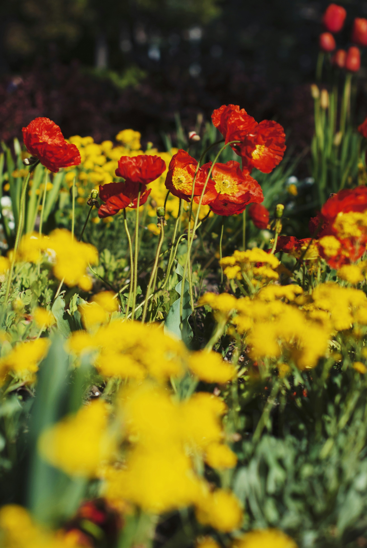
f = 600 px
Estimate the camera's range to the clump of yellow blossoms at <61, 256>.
about 57.0 cm
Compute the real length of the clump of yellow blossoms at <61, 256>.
about 7.9 cm
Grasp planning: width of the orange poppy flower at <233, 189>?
about 6.2 cm
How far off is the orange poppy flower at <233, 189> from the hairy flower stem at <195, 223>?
about 8.7 cm
